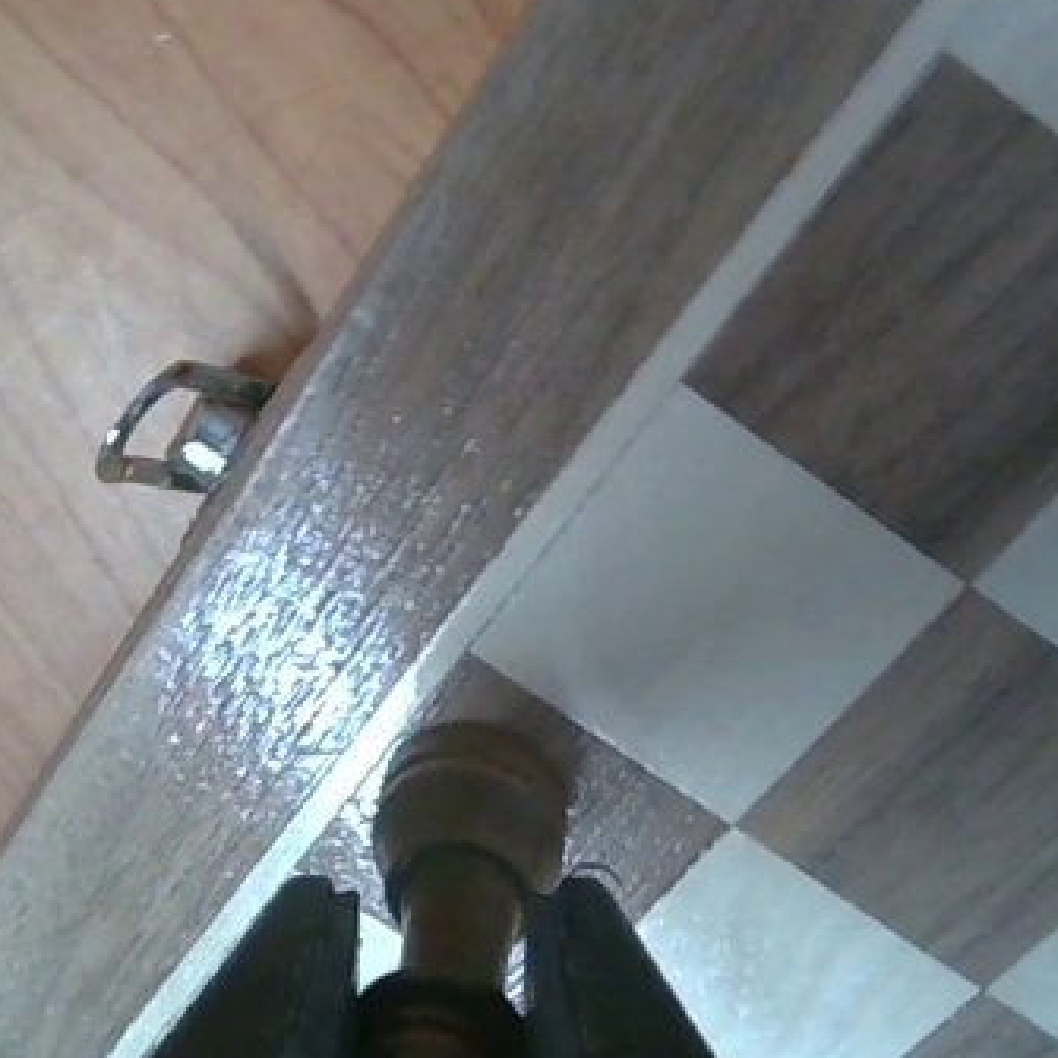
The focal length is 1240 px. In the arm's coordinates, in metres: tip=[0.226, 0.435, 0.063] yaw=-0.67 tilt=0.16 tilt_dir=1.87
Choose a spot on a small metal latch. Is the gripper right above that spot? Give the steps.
Small metal latch: pixel (228, 405)
Spot straight below the gripper: (451, 945)
Offset right in the picture ≈ -0.027 m
Offset up in the picture ≈ 0.032 m
Picture right, in the arm's axes = (cos(yaw), sin(yaw)) = (cos(-0.67), sin(-0.67)) = (0.784, -0.621)
Picture up, in the arm's axes = (-sin(yaw), cos(yaw)) = (0.621, 0.784)
Move = offset right × picture right + offset up × picture up = -0.027 × (0.784, -0.621) + 0.032 × (0.621, 0.784) = (-0.001, 0.042) m
New position = tip + move = (0.226, 0.435) + (-0.001, 0.042) = (0.225, 0.477) m
Distance to move = √((-0.001)² + 0.042²) = 0.042 m
Lined up (within 0.02 m)? 0.042 ≥ 0.02, so no
